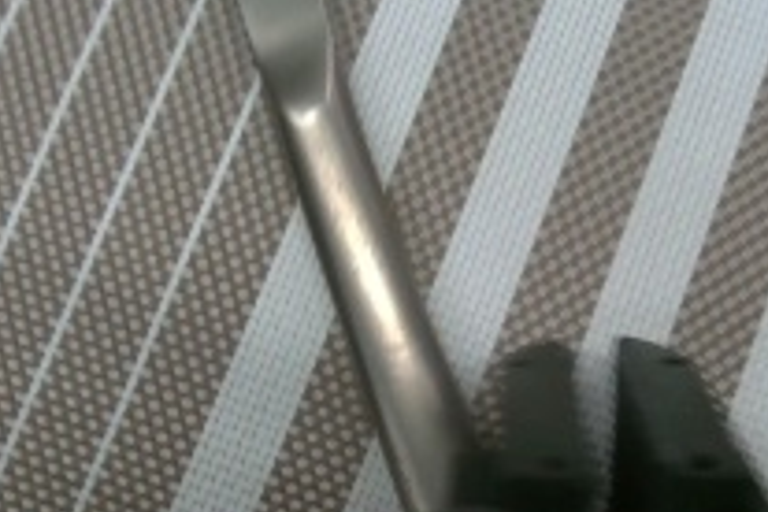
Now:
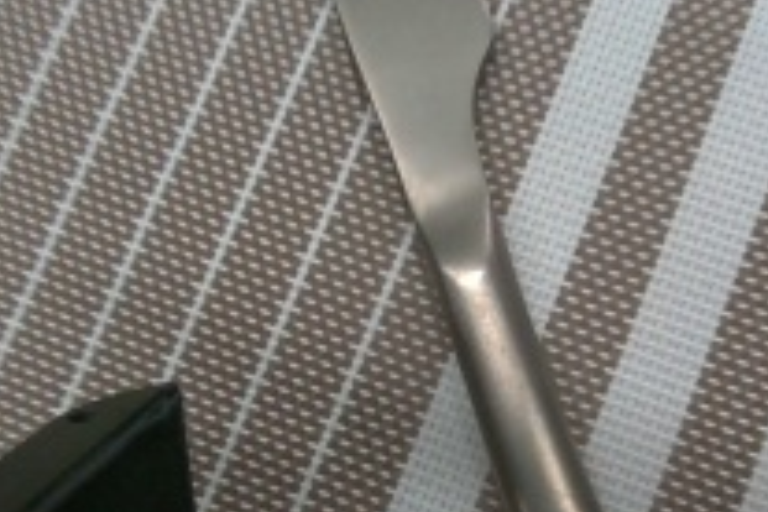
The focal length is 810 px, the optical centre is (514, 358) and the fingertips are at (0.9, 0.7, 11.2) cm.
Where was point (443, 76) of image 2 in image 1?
out of view
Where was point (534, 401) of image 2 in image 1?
[373, 238]
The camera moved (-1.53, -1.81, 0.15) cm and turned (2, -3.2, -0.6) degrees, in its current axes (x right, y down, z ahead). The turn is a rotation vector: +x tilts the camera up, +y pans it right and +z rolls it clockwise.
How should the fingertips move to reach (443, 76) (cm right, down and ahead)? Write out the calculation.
Same point in image 1: out of view, so can't triangulate
Depth ≈ 11.8 cm
Right of the camera = (x - centre x) × depth / focal length = (443 - 514) × 11.8 / 810 = -1.0 cm
Down from the camera = (y - centre y) × depth / focal length = (76 - 358) × 11.8 / 810 = -4.1 cm
From the fingertips = (right, down, depth) - fingertips = (-1.0, -4.1, 11.8) - (0.9, 0.7, 11.2) = (-1.9, -4.8, 0.6) cm
Between the fingers? no
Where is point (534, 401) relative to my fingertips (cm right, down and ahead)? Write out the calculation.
Same point in image 1: (373, 238)
Lens distortion: small
Without the rotation = (373, 238) rotated by (-2, 3.2, 0.6) degrees = (421, 266)
Parallax in y = 266 - 401 = -135 px
Pixels from centre = 266 - 358 = -92 px
Depth = (focal length × move down - pixels from centre × move ahead) / parallax = (810 × (-1.81) - (-92) × 0.15) / (-135) = (-1466.1 - (-13.8)) / (-135) = -1452.3 / (-135) = 10.8 cm
Right of the camera = (x - centre x) × depth / focal length = (534 - 514) × 10.8 / 810 = 0.3 cm
Down from the camera = (y - centre y) × depth / focal length = (401 - 358) × 10.8 / 810 = 0.6 cm
From the fingertips = (right, down, depth) - fingertips = (0.3, 0.6, 10.8) - (0.9, 0.7, 11.2) = (-0.6, -0.1, -0.4) cm
Between the fingers? yes
